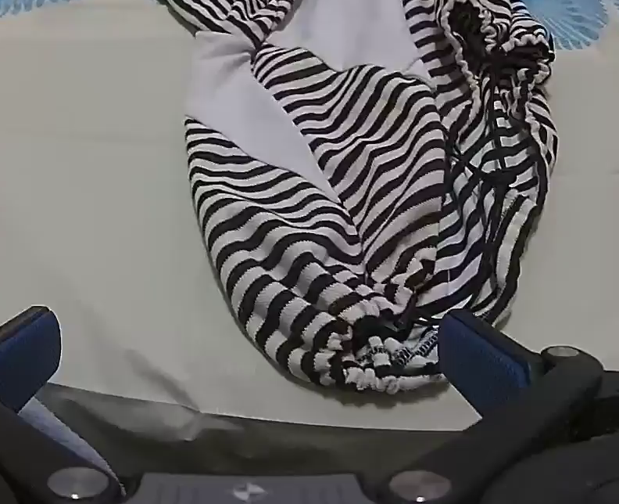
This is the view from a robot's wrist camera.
Question: Need to know if the spot at (255,59) is further from the camera than the spot at (48,172). Return a boolean.
Answer: True

Question: distance from camera to the spot at (289,140)?
Answer: 41cm.

Question: The spot at (87,61) farther than the spot at (230,370) by?
Answer: 20cm.

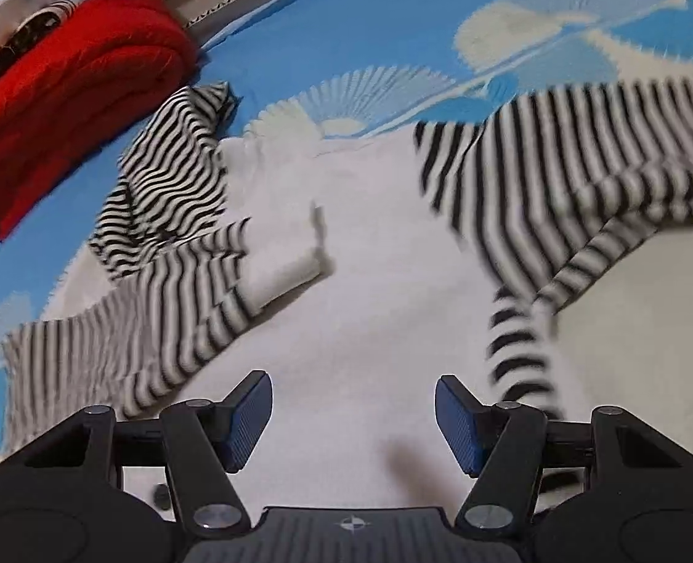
Question: Need to know if the spot at (339,271) is further from the camera than the spot at (689,391). Return a boolean.
Answer: True

Question: distance from camera to the spot at (393,337)?
Answer: 28cm.

Question: The spot at (686,105) farther than the spot at (558,345) by?
Answer: 4cm.

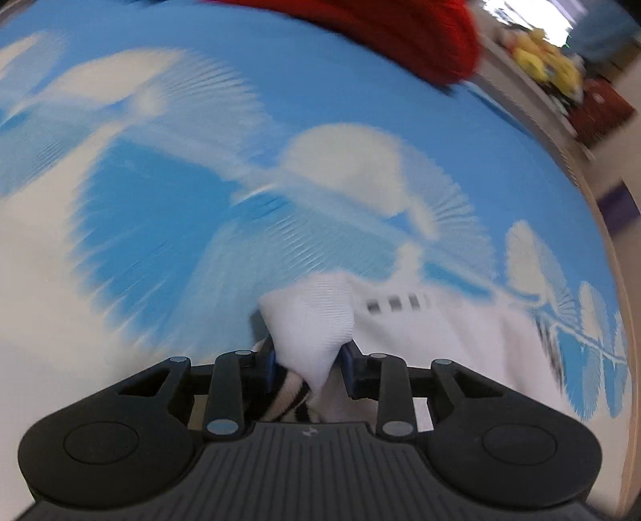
Question: Need to know if the spot at (141,194) is further from the camera than the spot at (183,409). Return a boolean.
Answer: True

Question: distance from camera to the spot at (506,303)?
Answer: 29cm.

Question: The spot at (230,58) farther than the spot at (361,323) by?
Answer: 12cm.

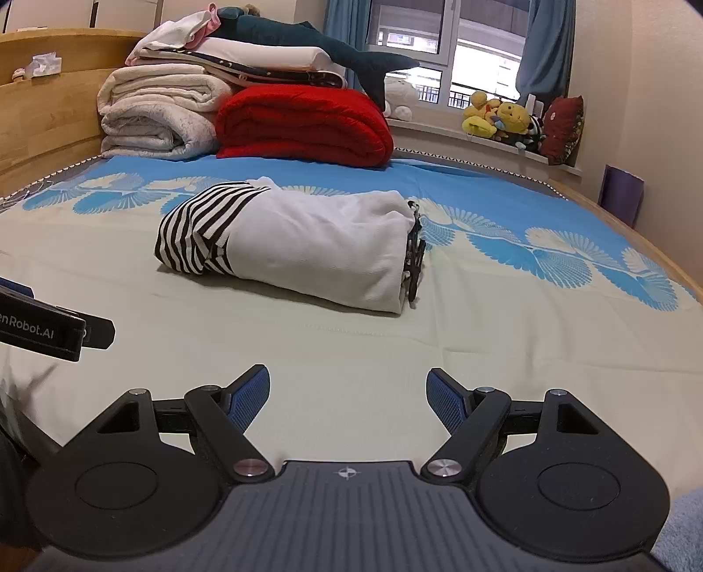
Question: Need to know if the spot at (382,47) is further from the camera than the spot at (301,200). Return a boolean.
Answer: True

Question: distance from camera to the spot at (264,480)?
Answer: 5cm.

Question: The spot at (443,121) farther than the spot at (377,448) by?
Answer: 124cm.

